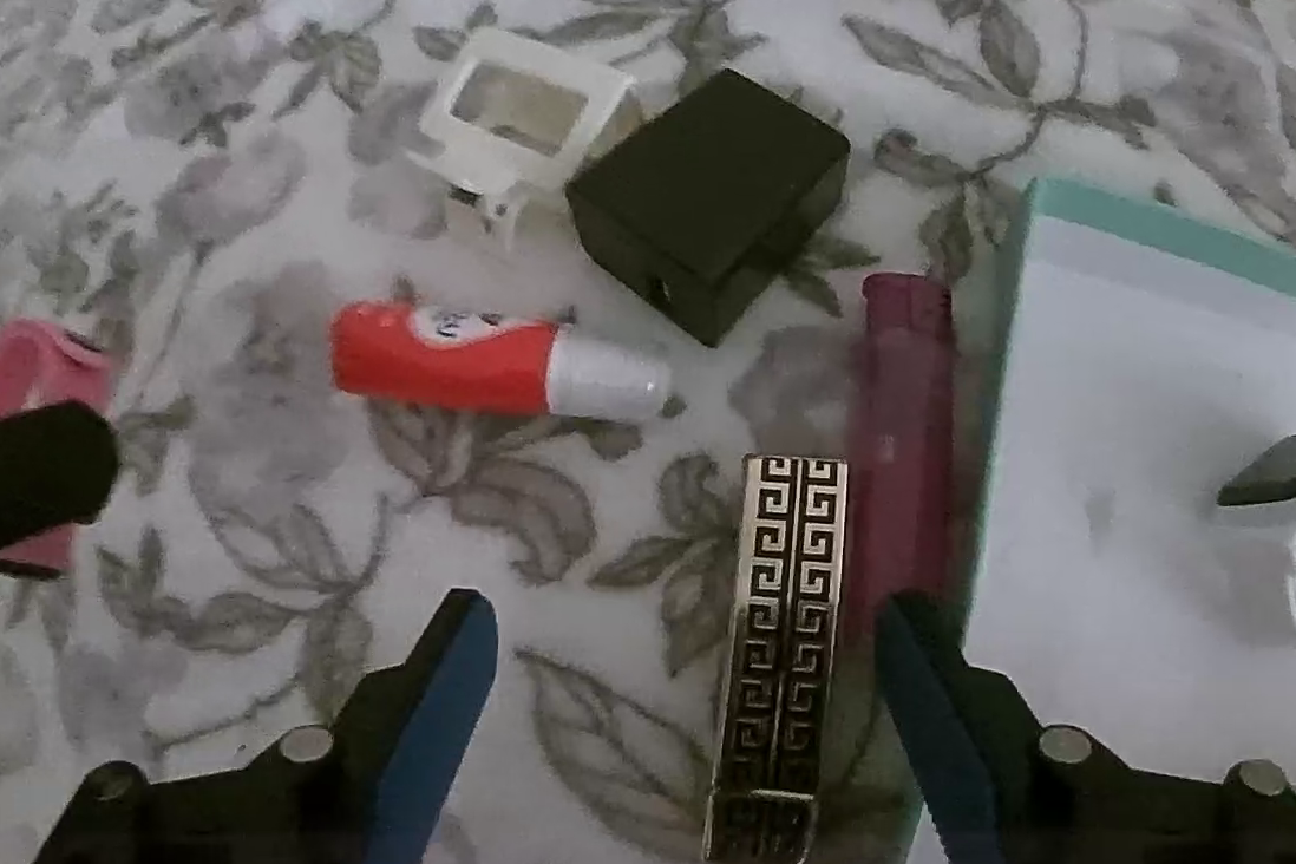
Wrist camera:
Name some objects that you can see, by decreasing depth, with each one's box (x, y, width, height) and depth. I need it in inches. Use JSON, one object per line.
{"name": "white plastic frame", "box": [410, 27, 234, 222], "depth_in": 6.2}
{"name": "red glue tube", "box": [332, 302, 340, 118], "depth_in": 5.7}
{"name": "purple tube", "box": [842, 273, 112, 368], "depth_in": 5.7}
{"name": "black box", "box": [567, 71, 283, 275], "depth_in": 5.6}

